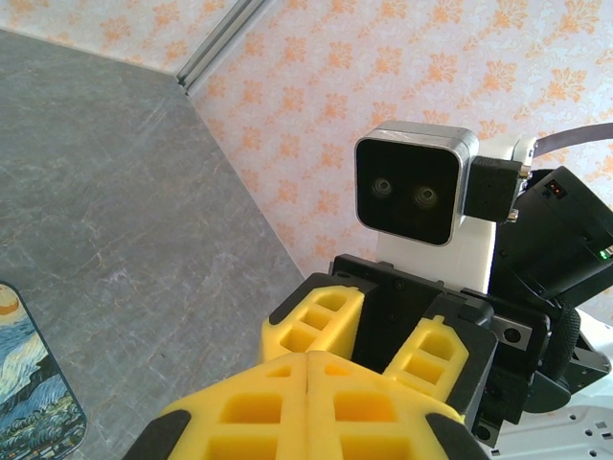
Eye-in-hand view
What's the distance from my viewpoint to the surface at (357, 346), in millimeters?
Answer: 163 mm.
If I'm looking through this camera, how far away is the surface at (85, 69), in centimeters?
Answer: 57.3 cm.
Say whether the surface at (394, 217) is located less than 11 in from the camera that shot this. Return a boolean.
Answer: True
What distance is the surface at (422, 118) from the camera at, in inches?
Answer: 26.2 in.
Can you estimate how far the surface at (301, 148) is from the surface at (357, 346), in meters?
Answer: 0.648 m.
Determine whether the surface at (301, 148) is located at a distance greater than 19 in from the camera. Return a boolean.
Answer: True
